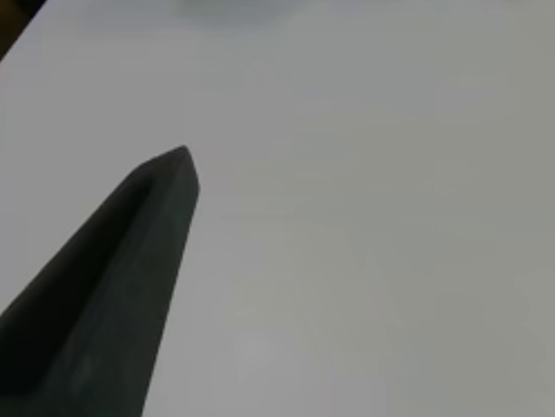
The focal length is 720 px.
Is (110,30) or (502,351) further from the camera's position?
(110,30)

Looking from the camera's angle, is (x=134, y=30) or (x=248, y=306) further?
(x=134, y=30)

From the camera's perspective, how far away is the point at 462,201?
312 millimetres

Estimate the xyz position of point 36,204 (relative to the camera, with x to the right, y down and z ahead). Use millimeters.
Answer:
(-107, -2, 356)

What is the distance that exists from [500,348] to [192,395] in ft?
0.365

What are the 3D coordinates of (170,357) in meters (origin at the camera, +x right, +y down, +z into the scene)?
(-0.038, 0.055, 0.279)

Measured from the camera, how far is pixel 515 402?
23.8 cm

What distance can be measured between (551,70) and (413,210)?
0.132m

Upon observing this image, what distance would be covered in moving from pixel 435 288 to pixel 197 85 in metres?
0.192

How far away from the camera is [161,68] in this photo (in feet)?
1.399

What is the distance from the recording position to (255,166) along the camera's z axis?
35.2 centimetres

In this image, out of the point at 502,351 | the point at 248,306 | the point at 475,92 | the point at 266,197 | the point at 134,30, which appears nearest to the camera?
the point at 502,351

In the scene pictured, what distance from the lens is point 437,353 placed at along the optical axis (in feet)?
0.848

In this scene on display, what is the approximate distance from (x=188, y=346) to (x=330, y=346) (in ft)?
0.175

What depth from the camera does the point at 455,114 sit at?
0.357 metres

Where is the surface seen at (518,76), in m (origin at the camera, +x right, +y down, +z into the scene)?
(0.130, -0.072, 0.374)

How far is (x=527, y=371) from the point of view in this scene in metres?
0.246

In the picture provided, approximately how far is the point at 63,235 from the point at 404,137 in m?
0.161

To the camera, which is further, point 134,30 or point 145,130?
point 134,30

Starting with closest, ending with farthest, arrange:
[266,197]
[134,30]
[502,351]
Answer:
[502,351] < [266,197] < [134,30]

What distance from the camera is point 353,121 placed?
0.365 metres

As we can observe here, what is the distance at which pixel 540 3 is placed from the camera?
1.399 ft

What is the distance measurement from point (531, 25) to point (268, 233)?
21.4 cm
